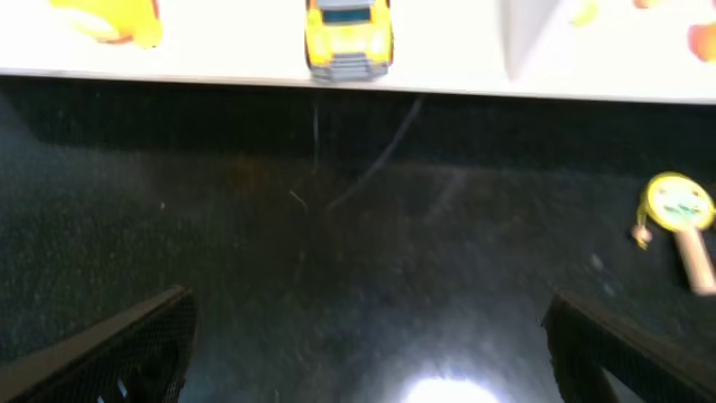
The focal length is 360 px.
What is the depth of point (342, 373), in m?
0.299
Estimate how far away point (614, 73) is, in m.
0.270
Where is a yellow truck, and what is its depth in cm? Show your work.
Position in the image: (348, 40)
Opposite edges: (305, 40), (393, 40)
Size in the image = 393 − 305 = 88 px
Real size ≈ 5.7 cm
Distance = focal length × real size ÷ size in the image = 360 × 5.7 ÷ 88 = 23.3 cm
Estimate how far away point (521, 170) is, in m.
0.348
